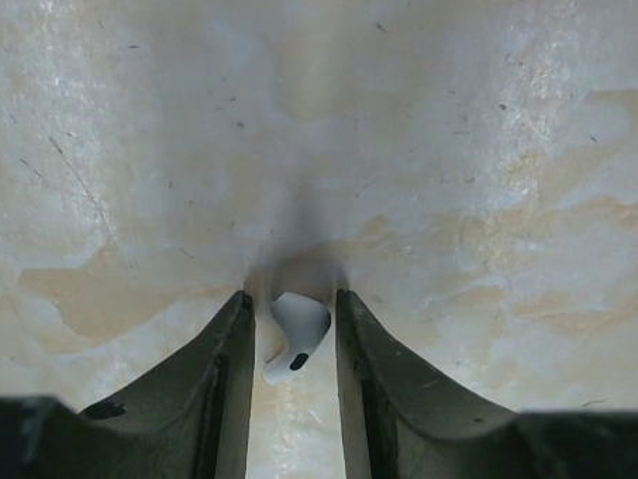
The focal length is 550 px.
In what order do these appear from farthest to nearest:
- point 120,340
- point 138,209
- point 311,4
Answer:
point 120,340 → point 138,209 → point 311,4

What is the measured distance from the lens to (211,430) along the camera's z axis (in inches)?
2.94

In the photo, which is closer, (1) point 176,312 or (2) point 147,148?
(2) point 147,148

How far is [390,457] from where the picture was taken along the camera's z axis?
0.06m

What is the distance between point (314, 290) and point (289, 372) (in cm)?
3.0

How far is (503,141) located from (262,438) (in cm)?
11.7

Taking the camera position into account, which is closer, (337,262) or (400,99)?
(400,99)

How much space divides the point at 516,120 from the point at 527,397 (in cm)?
8.7

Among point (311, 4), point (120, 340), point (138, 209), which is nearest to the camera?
point (311, 4)

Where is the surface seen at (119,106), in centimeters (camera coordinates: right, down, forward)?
(-4.6, -3.1, 12.5)

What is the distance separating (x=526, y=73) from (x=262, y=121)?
0.06 metres

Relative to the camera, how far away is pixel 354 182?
134 millimetres

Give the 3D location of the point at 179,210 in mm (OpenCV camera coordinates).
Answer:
(-35, -7, 138)

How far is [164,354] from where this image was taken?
6.32 inches

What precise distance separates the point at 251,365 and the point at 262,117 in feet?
0.20

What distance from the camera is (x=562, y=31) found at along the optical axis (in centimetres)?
11.8

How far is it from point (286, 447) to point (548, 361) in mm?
85

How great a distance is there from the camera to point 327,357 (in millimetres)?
160

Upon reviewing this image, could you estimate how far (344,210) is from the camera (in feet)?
0.45

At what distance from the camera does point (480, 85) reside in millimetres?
123

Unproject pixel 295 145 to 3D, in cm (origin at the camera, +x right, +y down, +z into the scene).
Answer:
(-0.6, -2.2, 13.0)

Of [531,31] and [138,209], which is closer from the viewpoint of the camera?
[531,31]

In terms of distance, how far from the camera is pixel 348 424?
0.366 feet
